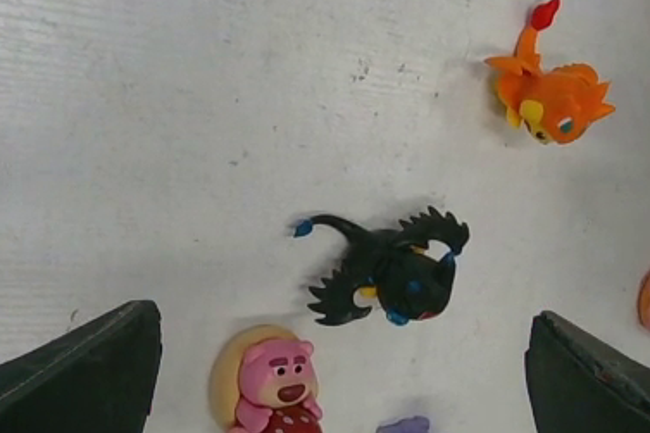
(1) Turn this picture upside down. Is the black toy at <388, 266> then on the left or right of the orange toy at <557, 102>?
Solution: Right
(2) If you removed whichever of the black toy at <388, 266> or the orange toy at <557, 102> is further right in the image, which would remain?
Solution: The black toy
